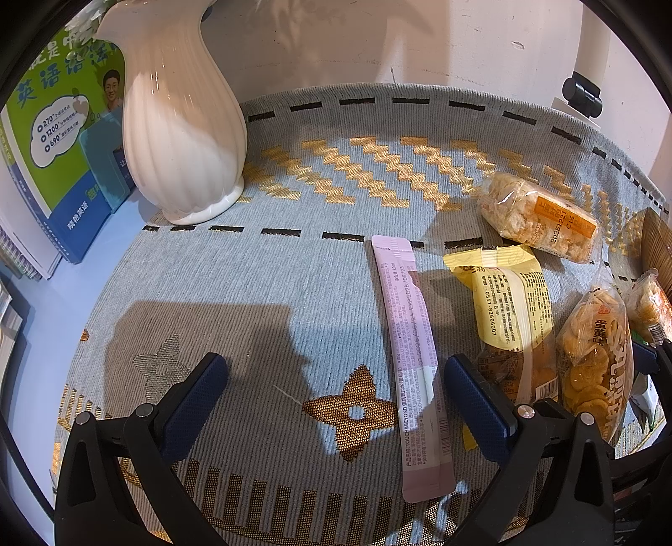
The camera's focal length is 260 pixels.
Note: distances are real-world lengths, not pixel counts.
The estimated distance from point <415, 159> to point <289, 397> is 176 millimetres.
The estimated distance from point <541, 257> to point <242, 436> is 196 millimetres.
The distance from the camera to point <289, 397> is 104 millimetres.
Looking through the camera, point <250, 437> is about 92 millimetres away.
The vector from point <250, 437> to point <254, 239> has a length of 116 millimetres.
In this image, the depth of point <541, 257> is roughly 128 millimetres.
Along the camera's viewing axis, point <194, 286> is 138 millimetres out.
